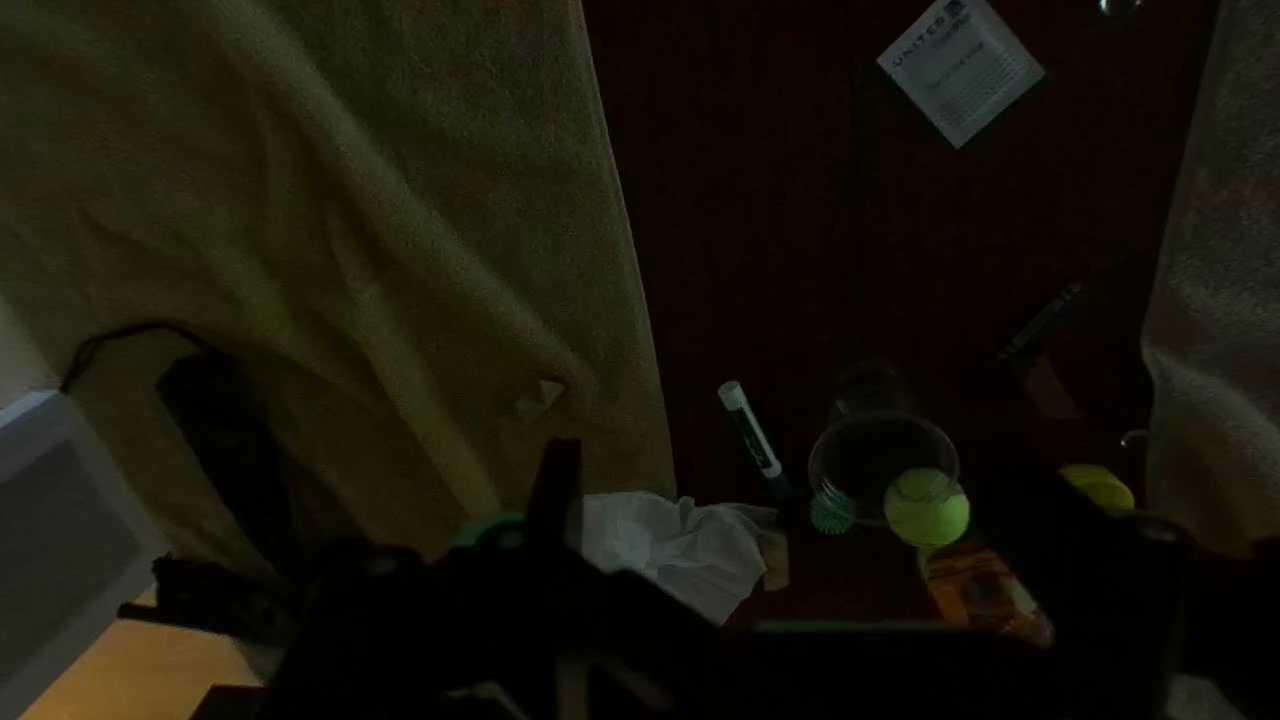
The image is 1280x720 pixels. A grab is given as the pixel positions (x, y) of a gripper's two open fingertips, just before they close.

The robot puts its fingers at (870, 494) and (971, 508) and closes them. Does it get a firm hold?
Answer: Yes

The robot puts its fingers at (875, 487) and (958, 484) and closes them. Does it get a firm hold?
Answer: Yes

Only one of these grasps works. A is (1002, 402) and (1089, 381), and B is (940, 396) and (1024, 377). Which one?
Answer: A

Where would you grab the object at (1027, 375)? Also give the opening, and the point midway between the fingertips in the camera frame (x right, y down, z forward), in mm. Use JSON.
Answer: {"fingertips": [[1011, 396], [1073, 371]], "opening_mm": 44, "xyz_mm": [295, 14, 545]}

